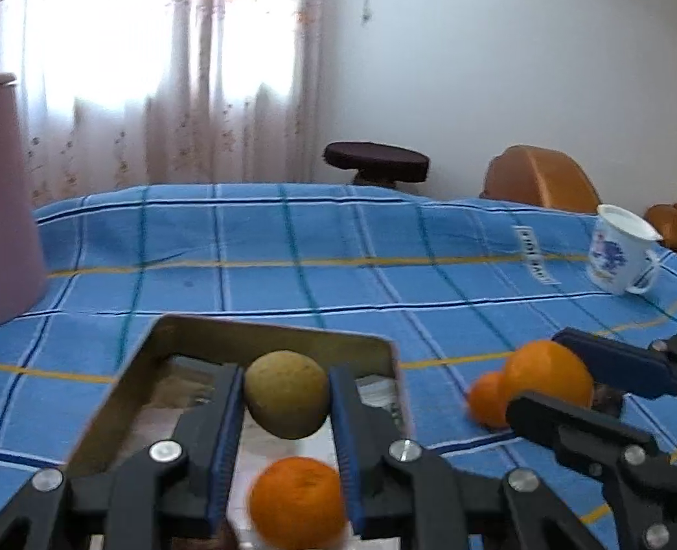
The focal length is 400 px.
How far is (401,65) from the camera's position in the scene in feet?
7.460

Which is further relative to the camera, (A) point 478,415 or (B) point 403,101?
(B) point 403,101

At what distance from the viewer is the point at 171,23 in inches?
41.59

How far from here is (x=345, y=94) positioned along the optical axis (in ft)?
7.973

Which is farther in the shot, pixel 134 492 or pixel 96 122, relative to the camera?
pixel 96 122

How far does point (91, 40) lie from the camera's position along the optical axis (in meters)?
0.817

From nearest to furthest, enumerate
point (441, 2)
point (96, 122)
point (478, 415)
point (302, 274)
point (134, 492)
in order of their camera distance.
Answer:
point (134, 492) < point (478, 415) < point (302, 274) < point (96, 122) < point (441, 2)

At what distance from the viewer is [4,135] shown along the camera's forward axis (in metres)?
0.221

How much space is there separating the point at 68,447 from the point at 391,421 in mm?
190

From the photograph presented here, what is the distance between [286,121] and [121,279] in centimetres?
196.4

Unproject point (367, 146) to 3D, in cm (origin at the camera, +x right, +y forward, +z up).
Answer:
(18.3, 228.7, 76.9)

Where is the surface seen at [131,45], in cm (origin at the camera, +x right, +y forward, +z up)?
(-62.0, 96.0, 72.7)

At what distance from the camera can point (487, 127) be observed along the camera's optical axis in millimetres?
2291

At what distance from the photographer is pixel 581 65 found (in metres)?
1.933

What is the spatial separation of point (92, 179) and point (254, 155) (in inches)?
43.15

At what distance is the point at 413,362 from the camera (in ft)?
0.946

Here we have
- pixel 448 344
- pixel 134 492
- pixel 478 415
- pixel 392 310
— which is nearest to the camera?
pixel 134 492

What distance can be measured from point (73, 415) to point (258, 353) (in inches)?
4.94

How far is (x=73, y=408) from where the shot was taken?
0.635 ft

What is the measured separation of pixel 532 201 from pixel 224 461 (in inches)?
60.33

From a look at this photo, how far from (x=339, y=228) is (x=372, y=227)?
39 millimetres

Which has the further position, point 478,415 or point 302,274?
point 302,274

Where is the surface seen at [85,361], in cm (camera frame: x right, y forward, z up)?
(-17.7, 23.3, -6.2)
